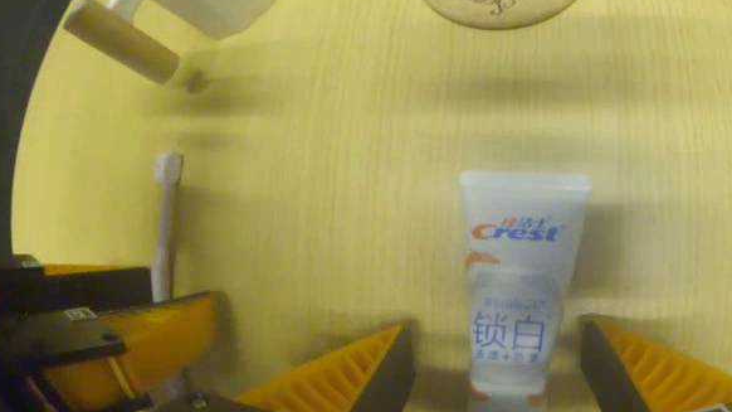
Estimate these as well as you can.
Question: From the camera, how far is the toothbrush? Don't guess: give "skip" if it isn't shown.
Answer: 23.9 cm

